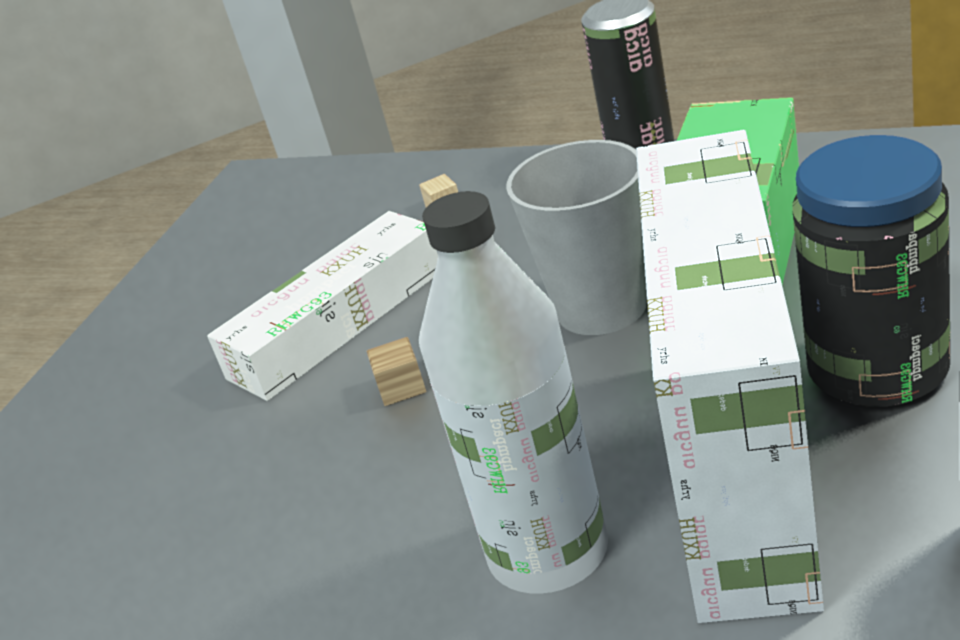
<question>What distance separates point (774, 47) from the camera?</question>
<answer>312.8 centimetres.</answer>
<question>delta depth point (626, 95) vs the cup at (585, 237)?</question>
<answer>15.3 centimetres.</answer>
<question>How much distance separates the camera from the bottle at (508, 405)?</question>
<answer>55.7 centimetres.</answer>
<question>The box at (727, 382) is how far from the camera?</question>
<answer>50.3 centimetres.</answer>
